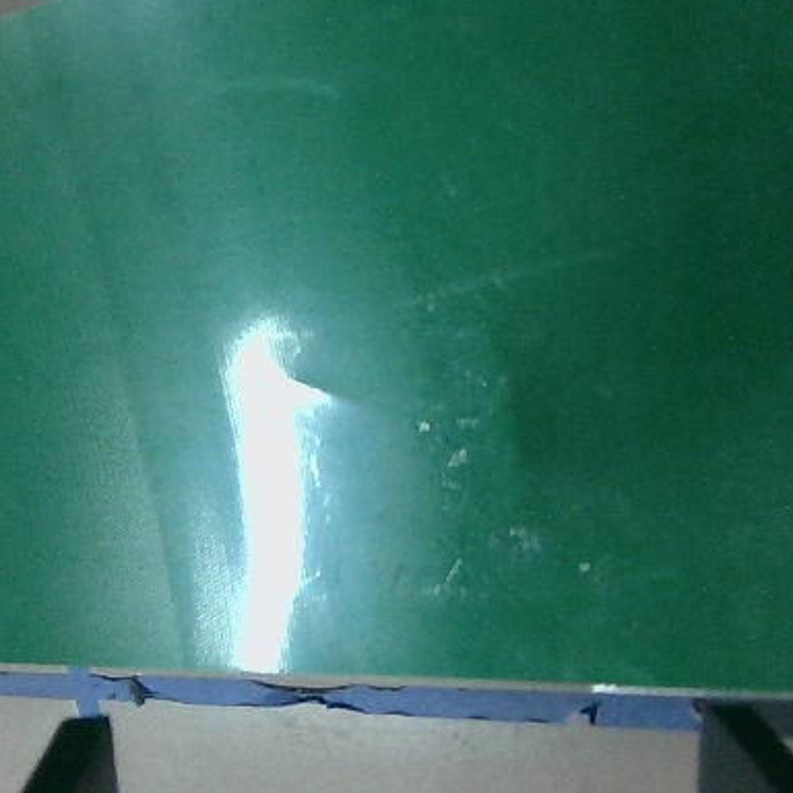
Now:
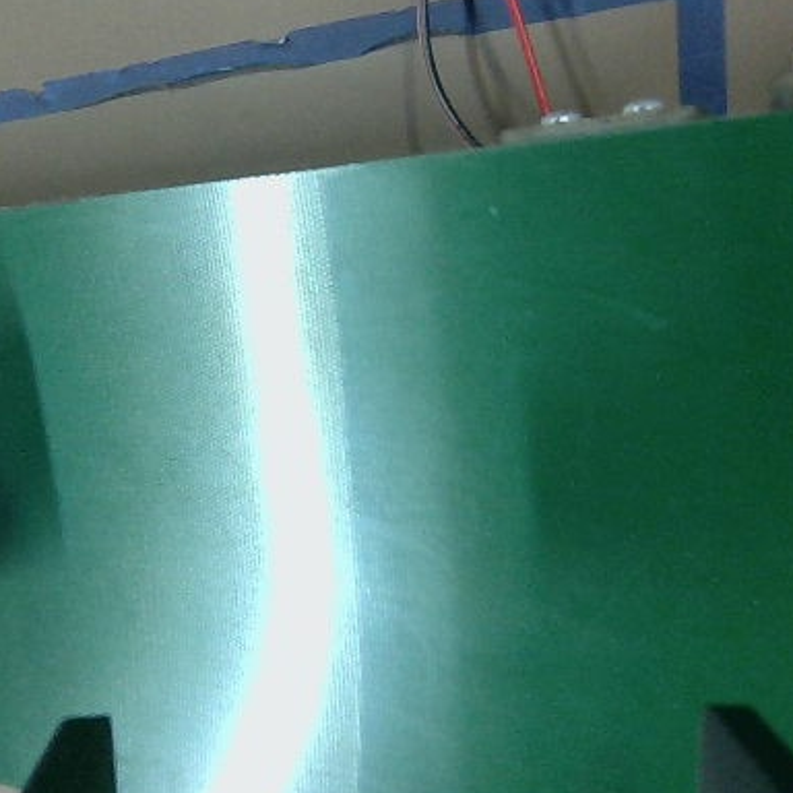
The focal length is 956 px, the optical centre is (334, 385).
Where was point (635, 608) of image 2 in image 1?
[709, 314]
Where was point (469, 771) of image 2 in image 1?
[549, 533]
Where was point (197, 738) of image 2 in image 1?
[253, 564]
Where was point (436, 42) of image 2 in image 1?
out of view
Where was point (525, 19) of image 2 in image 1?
out of view
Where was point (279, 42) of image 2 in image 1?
out of view
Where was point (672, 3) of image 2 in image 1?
out of view
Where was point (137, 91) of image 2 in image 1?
out of view
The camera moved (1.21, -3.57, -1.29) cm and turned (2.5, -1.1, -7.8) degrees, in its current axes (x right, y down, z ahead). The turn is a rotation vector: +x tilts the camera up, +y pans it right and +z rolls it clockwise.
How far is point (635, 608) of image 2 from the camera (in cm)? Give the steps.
In image 1: (709, 314)
Lens distortion: small
Without the rotation = (709, 314) rotated by (-2.5, 1.1, 7.8) degrees = (733, 408)
Shift in y = 408 - 608 = -200 px
Pixels from centre = 408 - 385 = 23 px
Depth = (focal length * move down - pixels from centre * move ahead) / shift = (956 * (-3.57) - 23 * (-1.29)) / (-200) = (-3412.92 - (-29.67)) / (-200) = -3383.25 / (-200) = 16.9 cm
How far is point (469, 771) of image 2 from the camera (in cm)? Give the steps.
In image 1: (549, 533)
Lens distortion: small
Without the rotation = (549, 533) rotated by (-2.5, 1.1, 7.8) degrees = (545, 606)
Shift in y = 606 - 771 = -165 px
Pixels from centre = 606 - 385 = 221 px
Depth = (focal length * move down - pixels from centre * move ahead) / shift = (956 * (-3.57) - 221 * (-1.29)) / (-165) = (-3412.92 - (-285.09)) / (-165) = -3127.83 / (-165) = 19.0 cm
